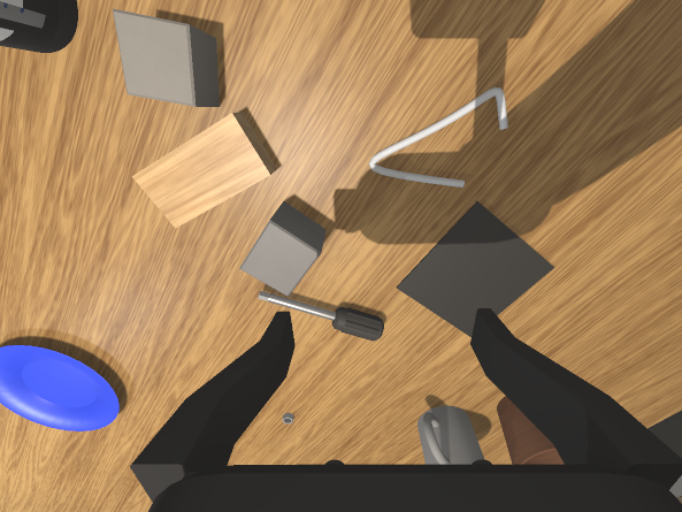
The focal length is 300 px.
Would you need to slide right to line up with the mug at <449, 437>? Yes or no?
Yes

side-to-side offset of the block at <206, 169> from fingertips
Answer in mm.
124mm to the left

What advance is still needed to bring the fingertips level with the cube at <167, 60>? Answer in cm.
9.1cm

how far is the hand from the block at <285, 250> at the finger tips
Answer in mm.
106mm

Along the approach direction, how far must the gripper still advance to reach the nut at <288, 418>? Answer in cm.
13.3cm

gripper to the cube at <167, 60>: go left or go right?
Left

